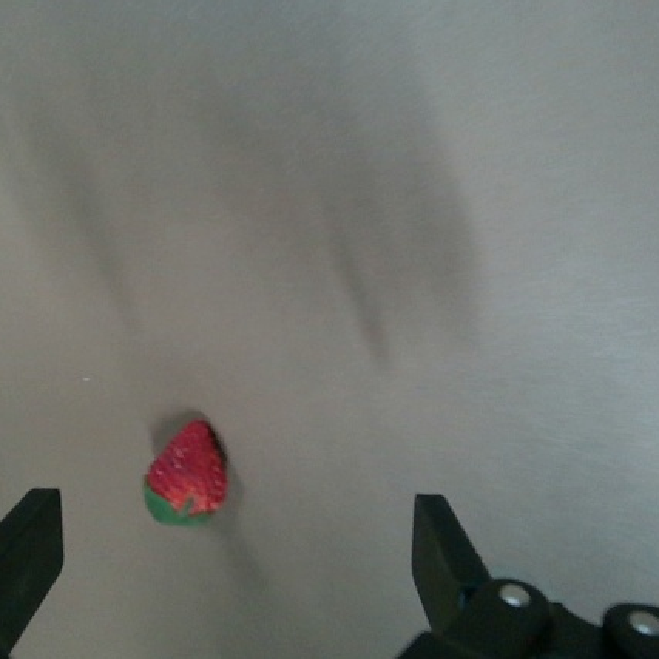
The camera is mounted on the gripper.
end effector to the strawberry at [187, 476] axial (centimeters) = 6.2
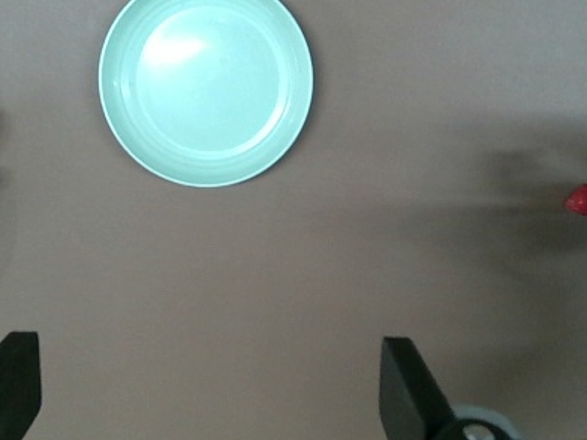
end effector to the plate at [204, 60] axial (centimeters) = 39.6
